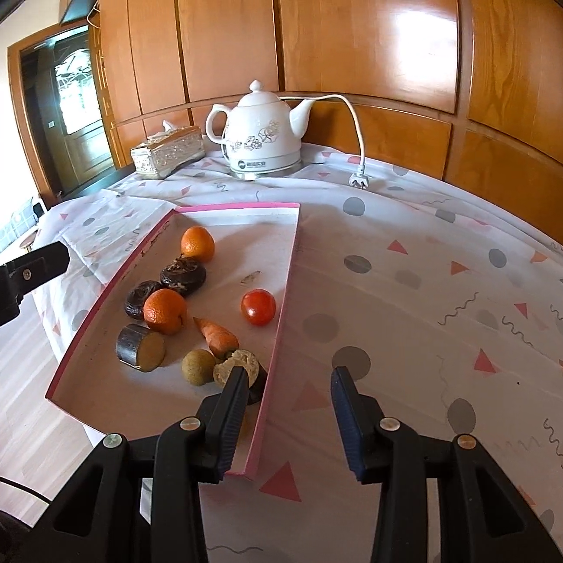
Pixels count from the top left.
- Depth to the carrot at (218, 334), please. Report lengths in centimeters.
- 19.8 cm
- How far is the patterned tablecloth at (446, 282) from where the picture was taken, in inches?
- 10.4 in
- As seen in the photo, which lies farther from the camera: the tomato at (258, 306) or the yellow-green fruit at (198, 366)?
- the tomato
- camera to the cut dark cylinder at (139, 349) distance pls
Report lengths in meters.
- 0.175 m
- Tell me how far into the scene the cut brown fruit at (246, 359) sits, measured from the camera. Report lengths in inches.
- 6.9 in
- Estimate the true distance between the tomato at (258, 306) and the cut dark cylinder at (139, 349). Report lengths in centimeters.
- 10.1 cm
